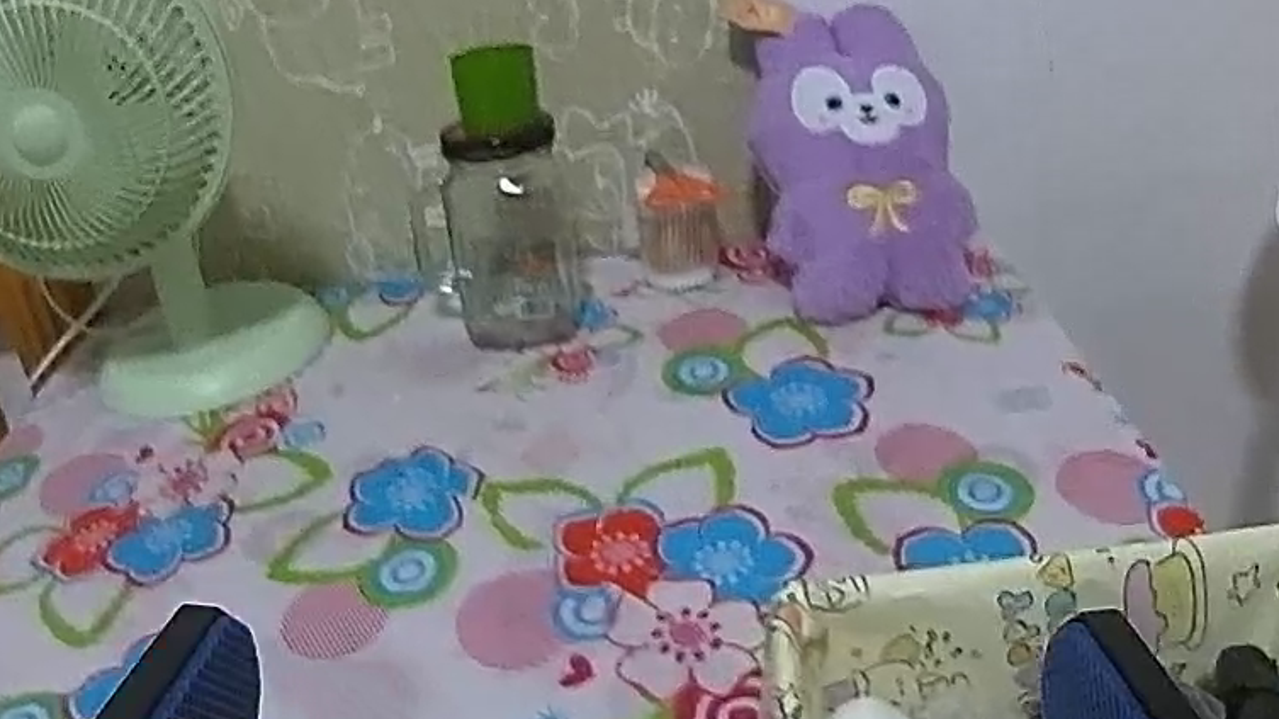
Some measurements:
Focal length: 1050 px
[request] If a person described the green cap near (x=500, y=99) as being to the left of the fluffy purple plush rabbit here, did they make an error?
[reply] no
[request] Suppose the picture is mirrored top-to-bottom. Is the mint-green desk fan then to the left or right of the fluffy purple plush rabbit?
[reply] left
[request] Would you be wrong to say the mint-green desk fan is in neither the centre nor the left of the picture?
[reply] yes
